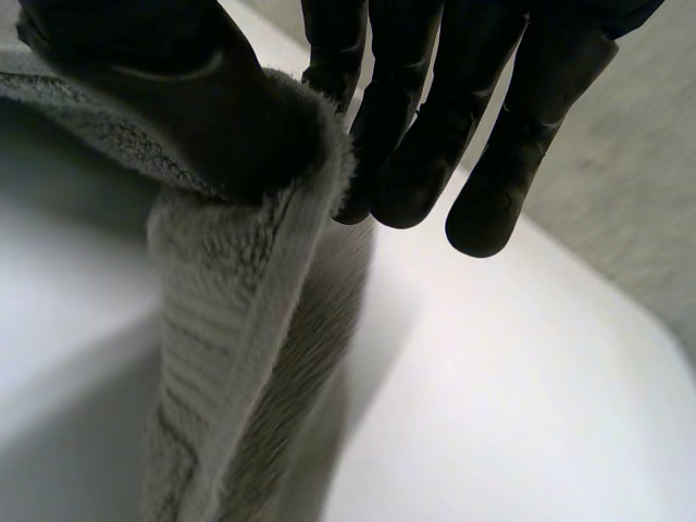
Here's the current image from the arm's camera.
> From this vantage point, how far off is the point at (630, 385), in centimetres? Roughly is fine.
approximately 36 centimetres
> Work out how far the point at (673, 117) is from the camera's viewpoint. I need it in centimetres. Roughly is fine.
approximately 52 centimetres
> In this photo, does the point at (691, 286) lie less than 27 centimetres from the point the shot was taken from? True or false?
false
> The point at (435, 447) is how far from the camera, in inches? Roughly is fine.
approximately 8 inches
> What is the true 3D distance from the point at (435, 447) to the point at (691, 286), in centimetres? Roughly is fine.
approximately 57 centimetres
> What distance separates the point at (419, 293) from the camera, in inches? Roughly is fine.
approximately 11 inches
